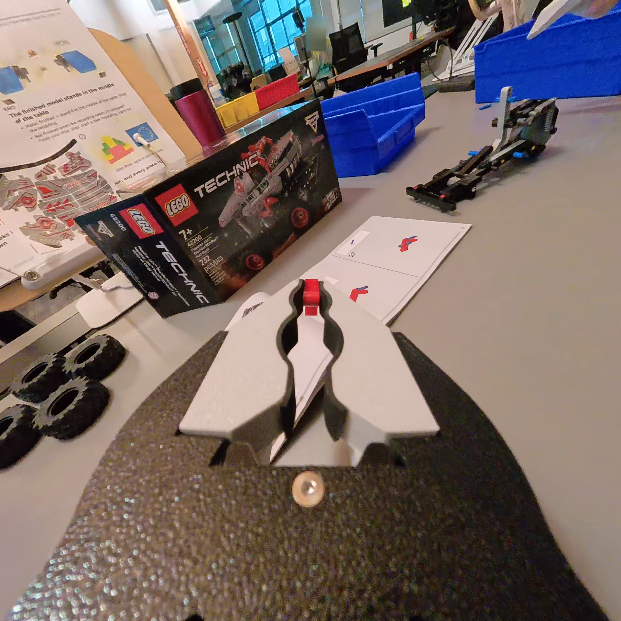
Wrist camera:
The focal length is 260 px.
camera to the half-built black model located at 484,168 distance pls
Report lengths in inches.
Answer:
12.4 inches.
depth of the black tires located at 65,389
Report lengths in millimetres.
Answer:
257 millimetres.
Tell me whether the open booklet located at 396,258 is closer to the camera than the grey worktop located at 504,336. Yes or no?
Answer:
No.
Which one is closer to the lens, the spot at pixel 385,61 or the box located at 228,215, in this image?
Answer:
The box located at 228,215.
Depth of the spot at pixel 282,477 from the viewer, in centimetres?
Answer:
5.2 centimetres.
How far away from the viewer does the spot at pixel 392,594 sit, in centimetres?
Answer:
3.8 centimetres.
